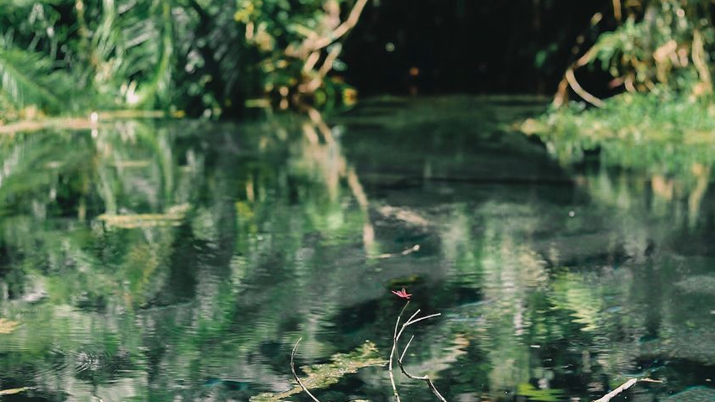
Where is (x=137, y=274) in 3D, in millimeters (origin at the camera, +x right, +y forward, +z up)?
(-720, 4239, -242)

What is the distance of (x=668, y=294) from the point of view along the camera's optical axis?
12.9 feet

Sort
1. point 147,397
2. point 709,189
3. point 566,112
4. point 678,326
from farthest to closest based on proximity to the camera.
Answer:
point 566,112
point 709,189
point 678,326
point 147,397

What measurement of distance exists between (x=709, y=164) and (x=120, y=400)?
5.12m

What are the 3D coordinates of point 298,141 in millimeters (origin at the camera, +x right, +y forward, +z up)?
(-390, 8579, 396)

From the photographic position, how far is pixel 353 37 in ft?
41.6

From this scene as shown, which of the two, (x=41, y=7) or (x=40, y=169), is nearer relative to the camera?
(x=40, y=169)

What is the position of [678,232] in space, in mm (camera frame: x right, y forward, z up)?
(1262, 5037, -126)

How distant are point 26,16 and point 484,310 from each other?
723 cm

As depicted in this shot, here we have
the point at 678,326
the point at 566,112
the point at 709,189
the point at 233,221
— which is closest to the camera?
the point at 678,326

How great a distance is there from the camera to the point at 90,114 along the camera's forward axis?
996cm

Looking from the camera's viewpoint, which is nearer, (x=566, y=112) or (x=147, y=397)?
(x=147, y=397)

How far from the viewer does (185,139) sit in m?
8.64

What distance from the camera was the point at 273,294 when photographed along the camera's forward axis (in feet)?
12.9

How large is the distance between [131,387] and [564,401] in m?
0.97

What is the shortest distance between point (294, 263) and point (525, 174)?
8.87 feet

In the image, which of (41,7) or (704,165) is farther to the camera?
(41,7)

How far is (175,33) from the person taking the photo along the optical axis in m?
10.1

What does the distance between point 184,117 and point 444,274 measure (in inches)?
251

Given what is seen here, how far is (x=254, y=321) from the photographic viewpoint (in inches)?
141

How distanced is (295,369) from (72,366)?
1.75 ft

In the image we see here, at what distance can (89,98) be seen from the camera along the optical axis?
32.9 feet

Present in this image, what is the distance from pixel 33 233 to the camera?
5.01m
